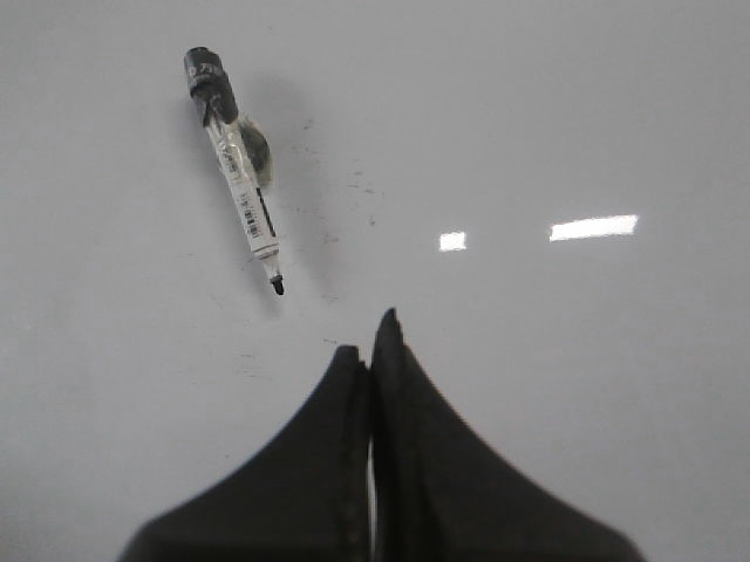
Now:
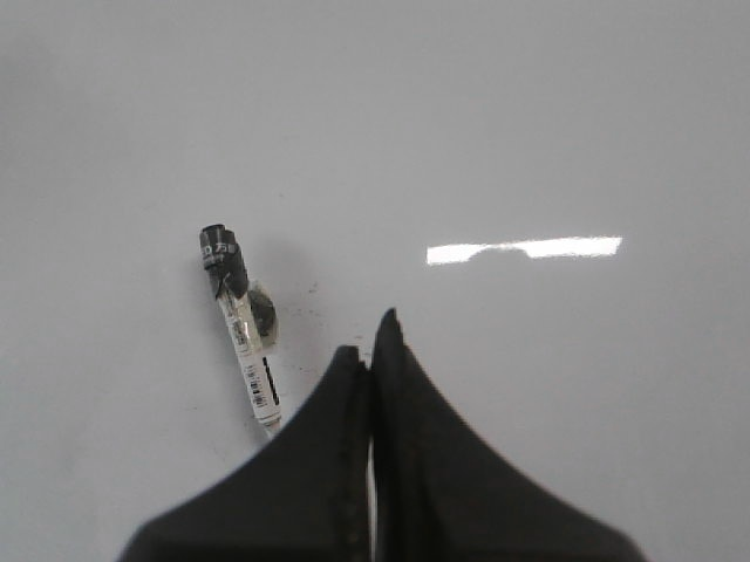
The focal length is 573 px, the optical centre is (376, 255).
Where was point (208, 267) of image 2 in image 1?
[193, 91]
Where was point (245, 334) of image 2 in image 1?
[236, 161]
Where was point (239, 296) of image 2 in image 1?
[228, 122]
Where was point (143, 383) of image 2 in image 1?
[134, 230]
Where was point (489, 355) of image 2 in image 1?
[498, 185]
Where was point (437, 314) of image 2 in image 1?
[441, 144]
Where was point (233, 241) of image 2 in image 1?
[219, 66]
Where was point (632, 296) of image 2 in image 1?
[651, 114]
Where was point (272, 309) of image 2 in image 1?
[265, 145]
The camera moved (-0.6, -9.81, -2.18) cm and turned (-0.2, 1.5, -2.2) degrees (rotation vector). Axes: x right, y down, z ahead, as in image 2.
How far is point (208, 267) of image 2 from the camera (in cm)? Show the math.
Same point in image 1: (193, 91)
Lens distortion: small
With the camera's turn undone = (193, 91) rotated by (0.2, -1.5, 2.2) degrees = (183, 80)
Parallax in y = 80 - 267 = -187 px
Pixels from centre = 80 - 255 = -175 px
Depth = (focal length · move down - pixels from centre · move ahead) / parallax = (573 · (-9.81) - (-175) · (-2.18)) / (-187) = (-5621.13 - 381.5) / (-187) = -6002.63 / (-187) = 32.1 cm
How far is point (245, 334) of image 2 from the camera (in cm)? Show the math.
Same point in image 1: (236, 161)
Lens distortion: small
With the camera's turn undone = (236, 161) rotated by (0.2, -1.5, 2.2) degrees = (224, 153)
Parallax in y = 153 - 334 = -181 px
Pixels from centre = 153 - 255 = -102 px
Depth = (focal length · move down - pixels from centre · move ahead) / parallax = (573 · (-9.81) - (-102) · (-2.18)) / (-181) = (-5621.13 - 222.36) / (-181) = -5843.49 / (-181) = 32.3 cm
